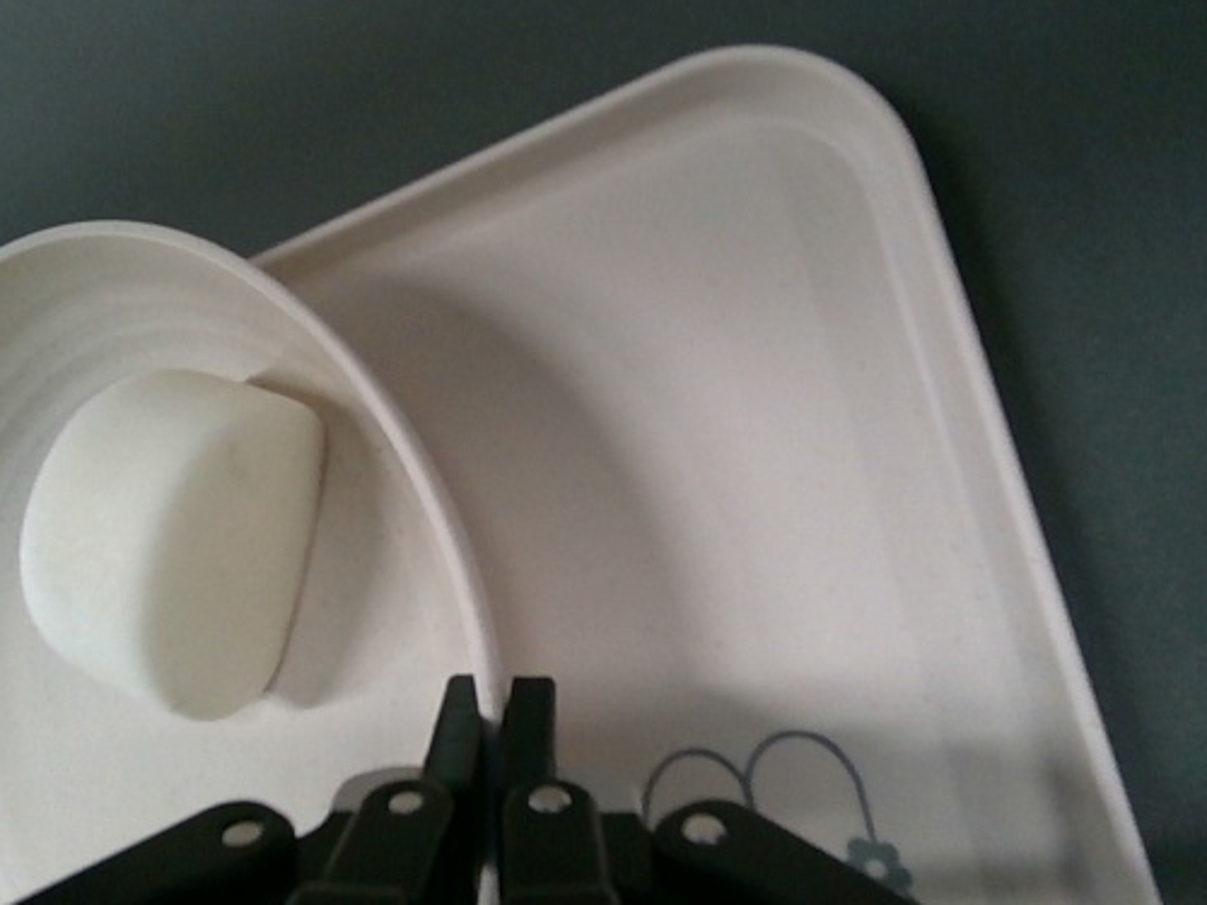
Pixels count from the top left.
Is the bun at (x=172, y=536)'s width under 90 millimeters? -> yes
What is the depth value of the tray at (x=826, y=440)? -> Looks like 162 millimeters.
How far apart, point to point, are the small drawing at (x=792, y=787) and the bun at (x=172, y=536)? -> I'd say 120 millimeters.
